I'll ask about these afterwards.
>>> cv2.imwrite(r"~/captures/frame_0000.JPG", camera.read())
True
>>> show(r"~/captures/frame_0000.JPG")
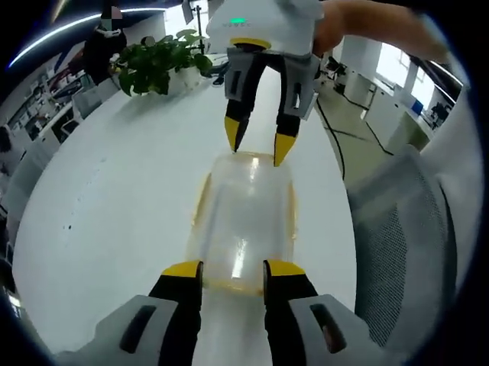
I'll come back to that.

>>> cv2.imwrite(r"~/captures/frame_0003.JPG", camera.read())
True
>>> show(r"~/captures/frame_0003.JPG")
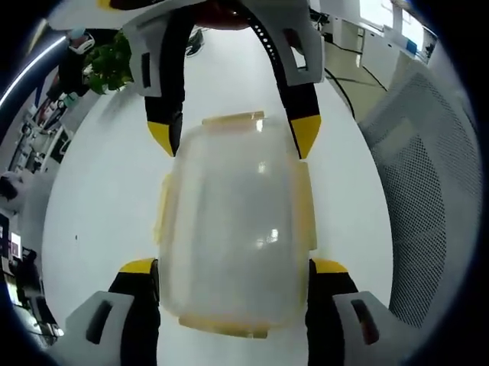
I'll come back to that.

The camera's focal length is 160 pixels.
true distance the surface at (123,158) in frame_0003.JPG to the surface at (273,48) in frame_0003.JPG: 347 mm.
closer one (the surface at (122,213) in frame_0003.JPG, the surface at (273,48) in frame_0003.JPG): The surface at (273,48) in frame_0003.JPG.
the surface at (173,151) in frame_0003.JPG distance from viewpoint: 129 mm.
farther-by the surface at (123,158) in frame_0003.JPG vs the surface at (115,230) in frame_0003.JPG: 69 mm.
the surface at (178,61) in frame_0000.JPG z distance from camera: 414 mm.
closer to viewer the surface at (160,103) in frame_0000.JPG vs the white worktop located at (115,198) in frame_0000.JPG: The white worktop located at (115,198) in frame_0000.JPG.
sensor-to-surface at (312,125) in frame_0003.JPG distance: 99 mm.
